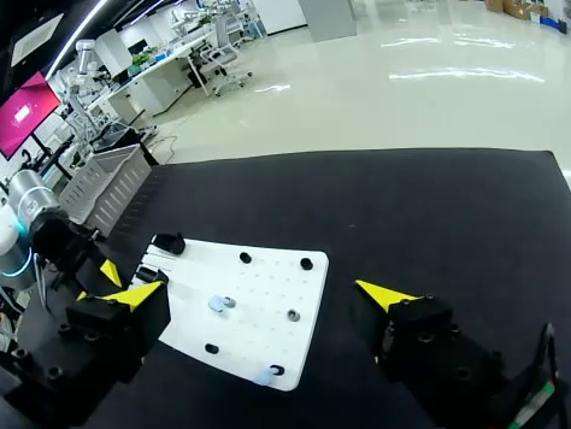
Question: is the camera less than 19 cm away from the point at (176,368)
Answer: No.

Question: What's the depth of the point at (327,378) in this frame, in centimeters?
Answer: 20.6 cm.

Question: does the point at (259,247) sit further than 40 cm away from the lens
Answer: No.

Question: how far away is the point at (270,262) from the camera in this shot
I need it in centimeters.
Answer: 30.6 cm.

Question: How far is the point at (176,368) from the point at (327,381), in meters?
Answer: 0.181 m.

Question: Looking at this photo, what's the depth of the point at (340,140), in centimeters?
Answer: 160.5 cm.

